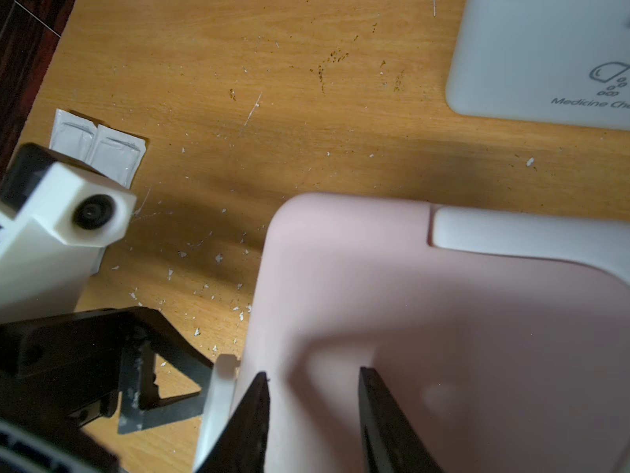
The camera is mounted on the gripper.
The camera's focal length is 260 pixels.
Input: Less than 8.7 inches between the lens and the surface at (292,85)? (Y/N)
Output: N.
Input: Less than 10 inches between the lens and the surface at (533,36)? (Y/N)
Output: Y.
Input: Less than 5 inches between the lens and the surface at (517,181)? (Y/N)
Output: N.
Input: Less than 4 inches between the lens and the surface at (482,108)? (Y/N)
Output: N.
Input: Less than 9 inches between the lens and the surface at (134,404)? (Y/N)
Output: Y.
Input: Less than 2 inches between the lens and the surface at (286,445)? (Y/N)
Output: N.
